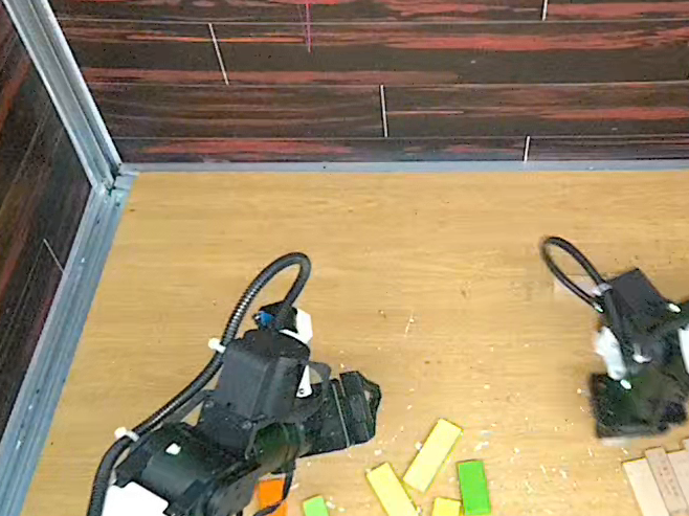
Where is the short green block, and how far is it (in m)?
(475, 497), 0.884 m
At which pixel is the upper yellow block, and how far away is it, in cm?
(427, 462), 90.8 cm
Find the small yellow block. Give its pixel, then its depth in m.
(445, 511), 0.865 m
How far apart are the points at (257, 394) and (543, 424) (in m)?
0.46
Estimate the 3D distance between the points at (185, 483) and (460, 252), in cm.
62.8
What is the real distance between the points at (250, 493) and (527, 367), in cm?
47.6
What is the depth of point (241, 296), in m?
0.60
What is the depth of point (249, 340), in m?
0.62
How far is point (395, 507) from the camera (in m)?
0.88
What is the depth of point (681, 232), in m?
1.15
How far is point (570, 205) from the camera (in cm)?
117.5
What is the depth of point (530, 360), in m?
1.00
